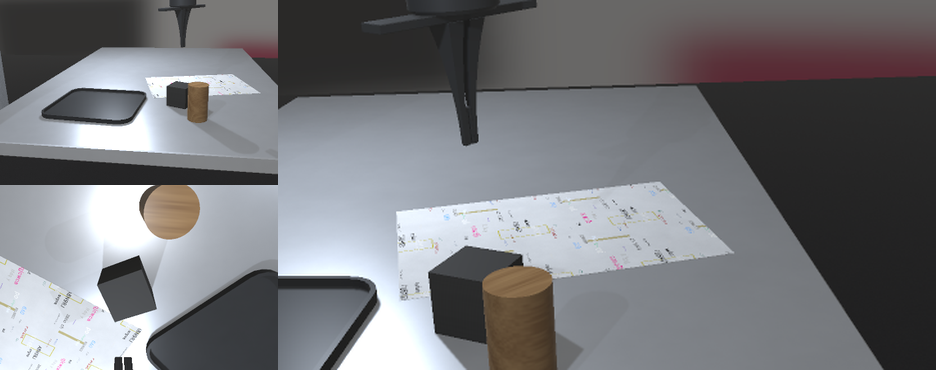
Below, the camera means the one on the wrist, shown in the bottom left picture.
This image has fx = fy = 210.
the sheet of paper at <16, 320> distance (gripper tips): 22.7 centimetres
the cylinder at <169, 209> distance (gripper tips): 11.7 centimetres
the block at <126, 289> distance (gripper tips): 9.2 centimetres
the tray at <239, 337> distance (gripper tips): 23.1 centimetres
